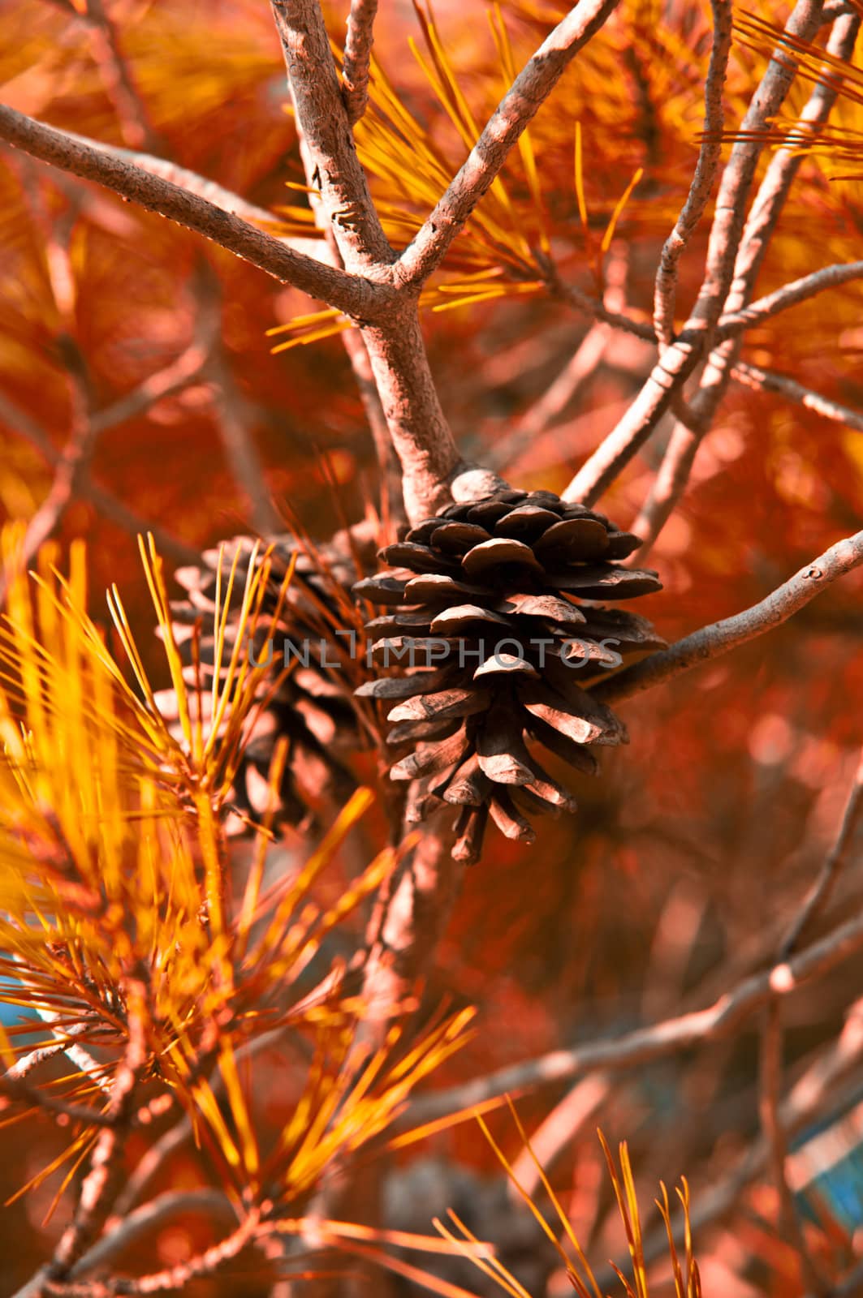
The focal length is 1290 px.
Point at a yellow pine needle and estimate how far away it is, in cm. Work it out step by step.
Position in the image: (365, 1233)
Endpoints: (274, 1223), (488, 1249)
Size in pixels = sqrt((488 - 274)^2 + (1249 - 1223)^2) = 216 px
Physical size: about 4.8 cm
Distance = focal length * physical size / size in pixels = 1290 * 4.8 / 216 = 28.7 cm
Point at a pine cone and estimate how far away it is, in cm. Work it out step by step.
Position in the image: (502, 652)
Endpoints: (455, 857), (538, 491)
Size in pixels = sqrt((538 - 455)^2 + (857 - 491)^2) = 375 px
Physical size: about 8.2 cm
Distance = focal length * physical size / size in pixels = 1290 * 8.2 / 375 = 28.2 cm
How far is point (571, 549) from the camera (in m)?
0.286
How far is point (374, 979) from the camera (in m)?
0.354
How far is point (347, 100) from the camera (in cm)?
27.8
